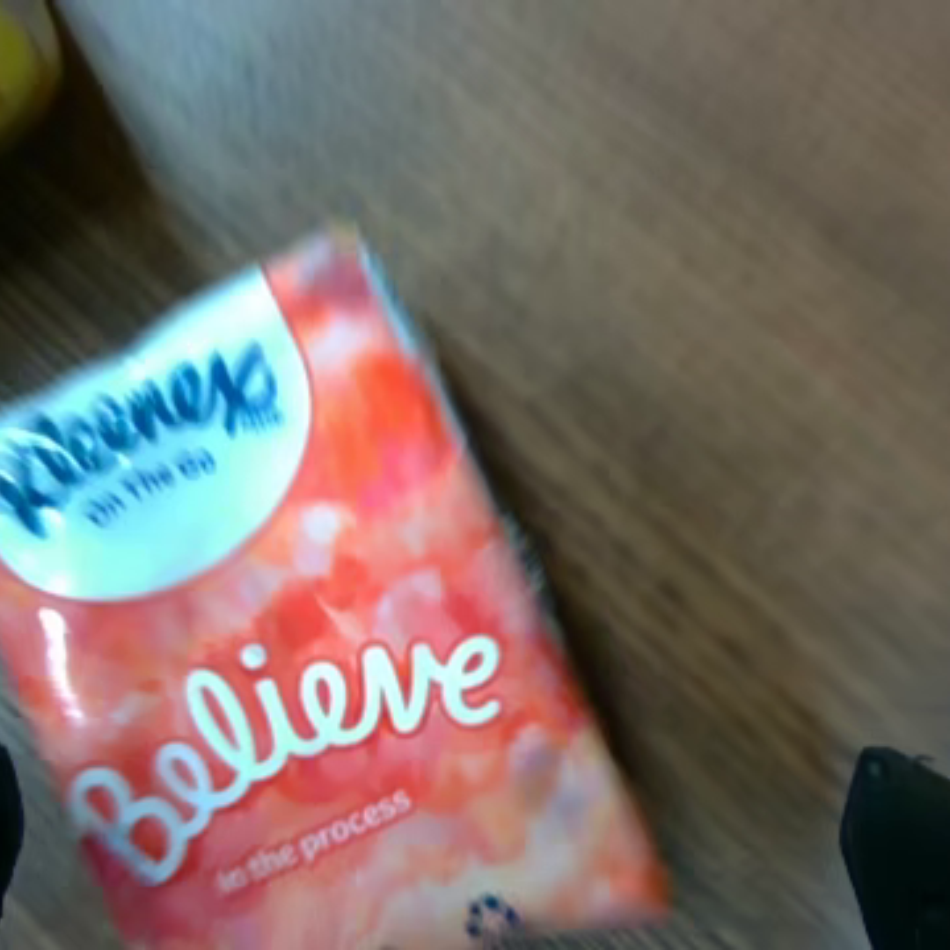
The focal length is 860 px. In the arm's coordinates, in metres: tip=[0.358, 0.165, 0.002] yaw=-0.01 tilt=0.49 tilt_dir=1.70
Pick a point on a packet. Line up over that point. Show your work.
Packet: at (273, 629)
Spot straight below the gripper: (430, 786)
Gap right in the picture: about -0.013 m
Gap up in the picture: about 0.019 m
Picture right, in the arm's axes = (cos(yaw), sin(yaw)) = (cos(-0.01), sin(-0.01)) = (1.000, -0.010)
Picture up, in the arm's axes = (-sin(yaw), cos(yaw)) = (0.010, 1.000)
Move = gap right * picture right + gap up * picture up = -0.013 * (1.000, -0.010) + 0.019 * (0.010, 1.000) = (-0.013, 0.019) m
Goal = tip + move = (0.358, 0.165) + (-0.013, 0.019) = (0.345, 0.184) m
Distance to move = sqrt((-0.013)^2 + 0.019^2) = 0.023 m
Lined up already (within 0.02 m)? 0.023 >= 0.02, so no
